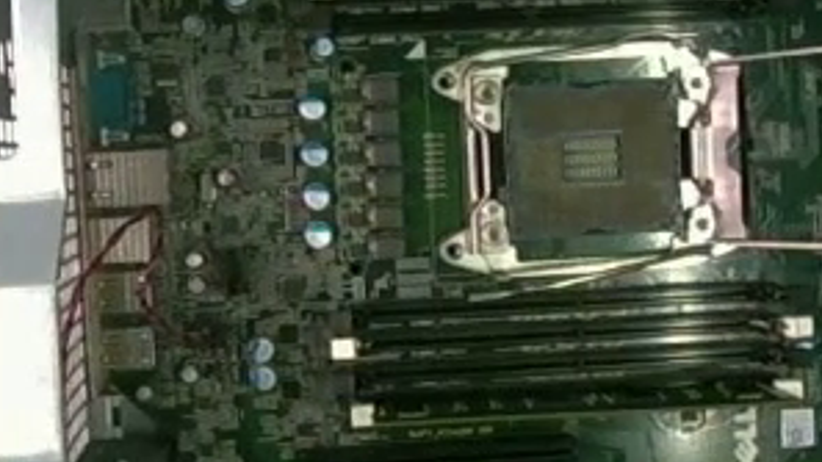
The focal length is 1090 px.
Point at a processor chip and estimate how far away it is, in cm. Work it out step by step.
Position in the image: (593, 148)
Edges: (505, 163), (679, 163)
Size in the image = 679 - 505 = 174 px
Physical size: about 5.8 cm
Distance from the camera = focal length * physical size / size in the image = 1090 * 5.8 / 174 = 36.3 cm
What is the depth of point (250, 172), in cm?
35.7
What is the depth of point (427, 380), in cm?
35.8
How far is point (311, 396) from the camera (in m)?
0.36
